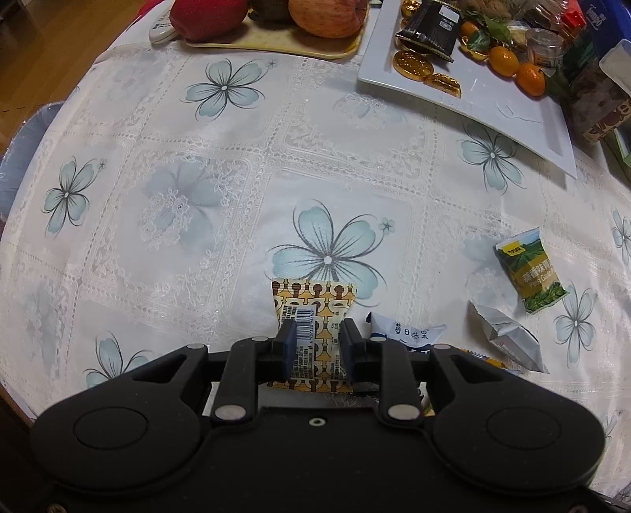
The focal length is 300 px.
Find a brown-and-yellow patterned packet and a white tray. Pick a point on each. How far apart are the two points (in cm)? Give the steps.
Brown-and-yellow patterned packet: pixel (312, 300), depth ≈ 17.2 cm
White tray: pixel (513, 115), depth ≈ 24.1 cm
Gap in the image plane ≈ 28.1 cm
Depth gap = 24.1 - 17.2 = 6.9 cm
Distance = √(gap in the image plane² + depth gap²) = √(28.1² + 6.9²) = 28.9 cm
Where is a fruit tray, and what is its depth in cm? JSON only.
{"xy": [276, 47], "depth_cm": 23.4}
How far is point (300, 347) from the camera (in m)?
0.162
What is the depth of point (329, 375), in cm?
16.2
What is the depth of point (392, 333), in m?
0.165
